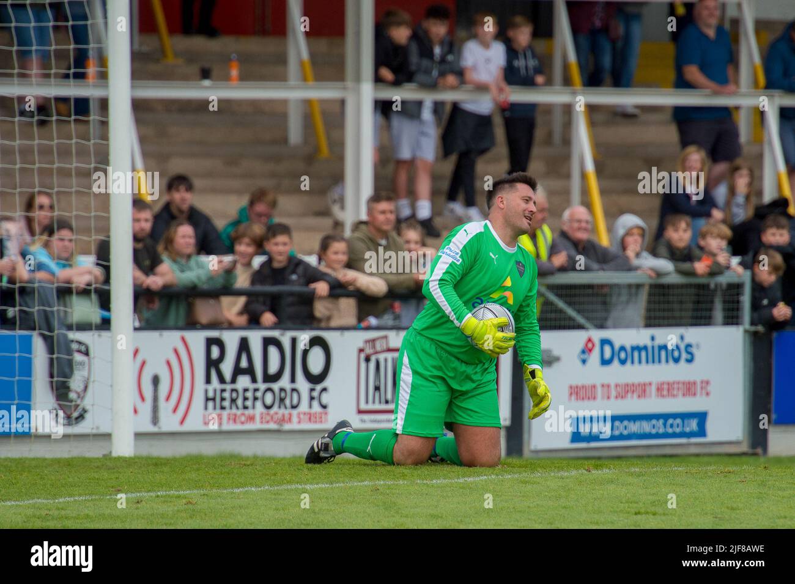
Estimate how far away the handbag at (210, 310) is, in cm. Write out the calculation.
Edge pixels: (189, 318), (225, 318)
Actual size ~ 28.9 cm
Apparent size = 225 - 189 = 36 px
Focal length ~ 1220 px
Depth = focal length * actual size / apparent size = 1220 * 28.9 / 36 = 979.4 cm
